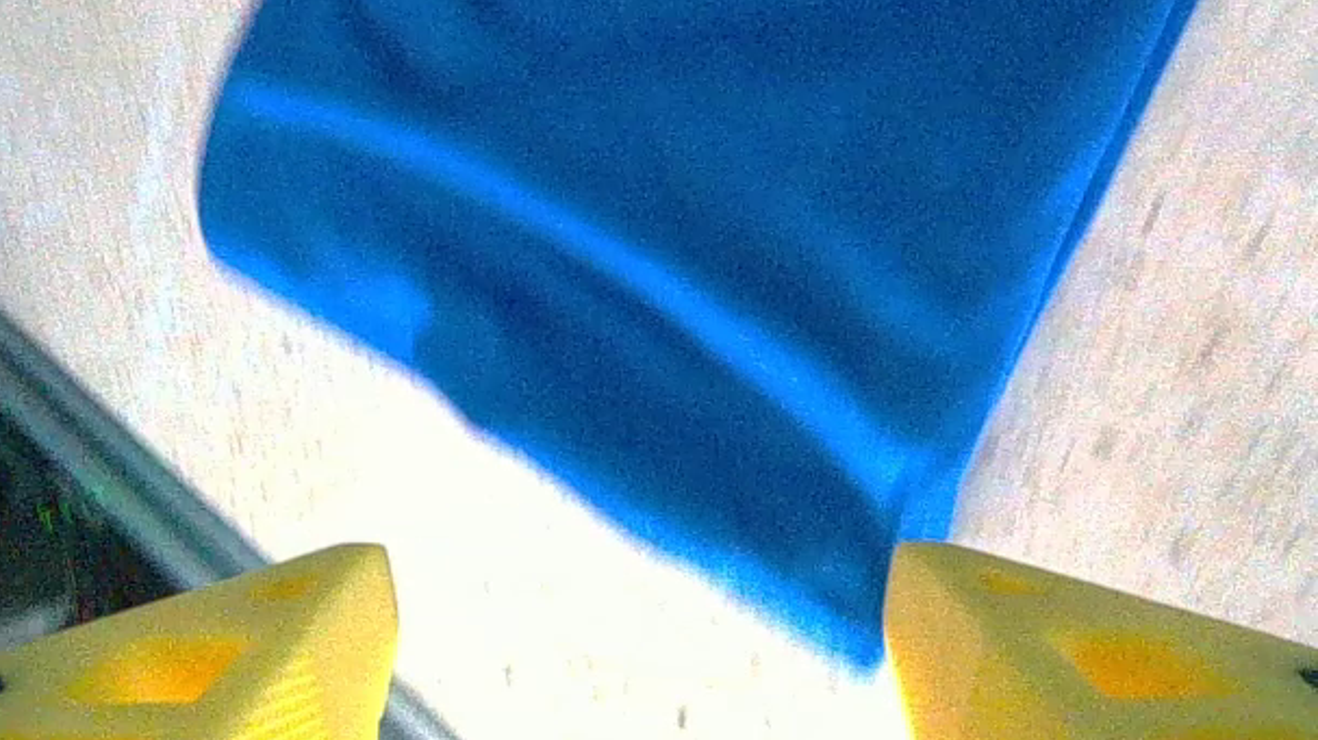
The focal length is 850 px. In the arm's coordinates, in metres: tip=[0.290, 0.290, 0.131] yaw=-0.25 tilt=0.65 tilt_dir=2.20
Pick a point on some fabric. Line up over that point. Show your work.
Fabric: at (689, 87)
Going straight down, the gripper lands at: (870, 408)
Offset right in the image: about -0.042 m
Offset up in the image: about 0.069 m
Image right, in the arm's axes = (cos(yaw), sin(yaw)) = (cos(-0.25), sin(-0.25)) = (0.969, -0.247)
Image up, in the arm's axes = (-sin(yaw), cos(yaw)) = (0.247, 0.969)
Move = offset right * image right + offset up * image up = -0.042 * (0.969, -0.247) + 0.069 * (0.247, 0.969) = (-0.024, 0.077) m
New position = tip + move = (0.290, 0.290) + (-0.024, 0.077) = (0.266, 0.367) m
Distance to move = sqrt((-0.024)^2 + 0.077^2) = 0.081 m
Lined up before moving (within 0.02 m)? 0.081 >= 0.02, so no
